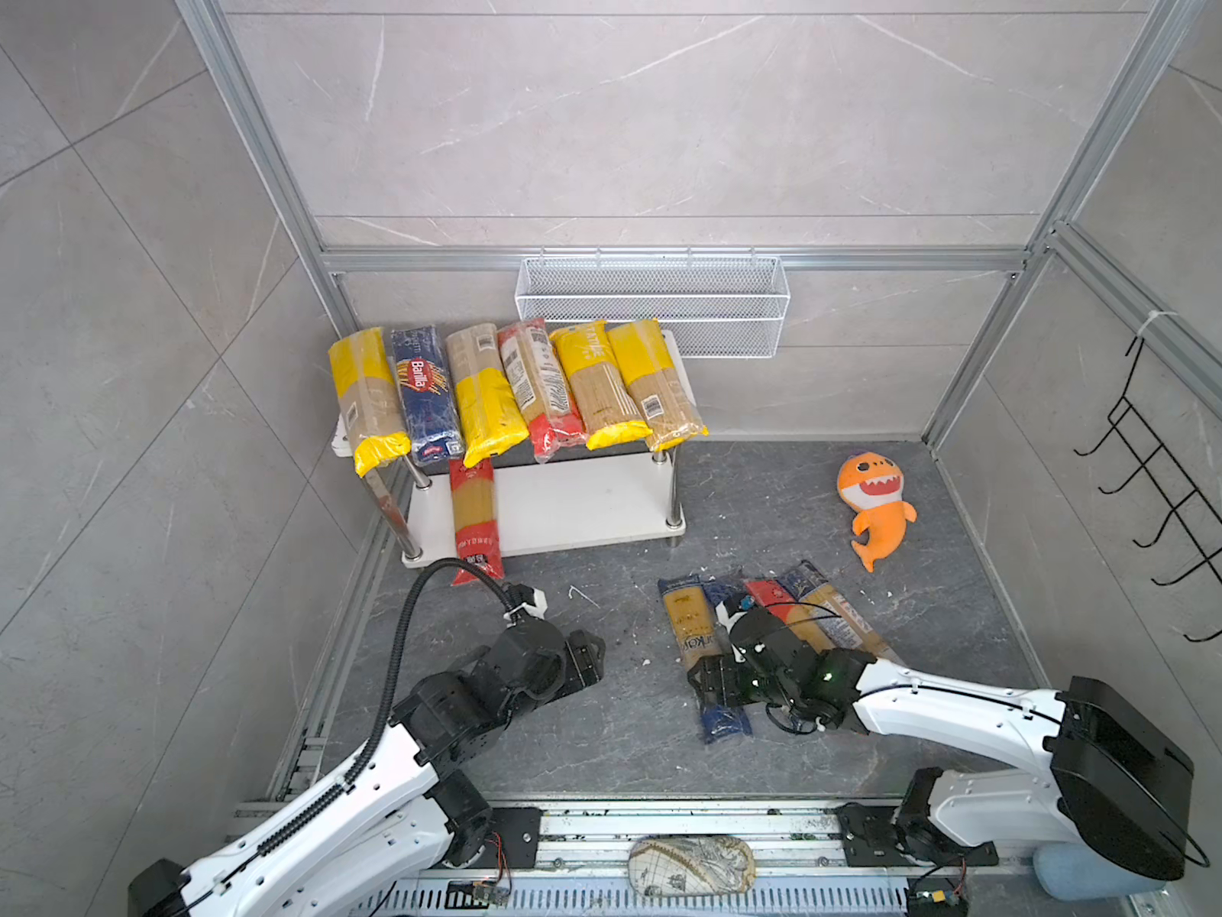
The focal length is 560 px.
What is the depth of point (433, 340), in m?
0.84
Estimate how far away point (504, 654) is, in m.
0.56
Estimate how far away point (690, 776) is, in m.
0.80
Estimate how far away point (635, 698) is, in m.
0.87
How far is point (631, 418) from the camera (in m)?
0.73
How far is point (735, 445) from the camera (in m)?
1.23
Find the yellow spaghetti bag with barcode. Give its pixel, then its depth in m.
(666, 409), 0.740 m
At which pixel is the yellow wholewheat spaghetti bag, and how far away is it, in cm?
(601, 391), 76.2 cm
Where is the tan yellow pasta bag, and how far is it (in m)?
(491, 418), 0.729 m
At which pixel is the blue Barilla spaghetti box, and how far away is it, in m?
(433, 423), 0.709 m
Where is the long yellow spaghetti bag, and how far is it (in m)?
(378, 435), 0.699 m
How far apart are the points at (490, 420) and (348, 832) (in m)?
0.46
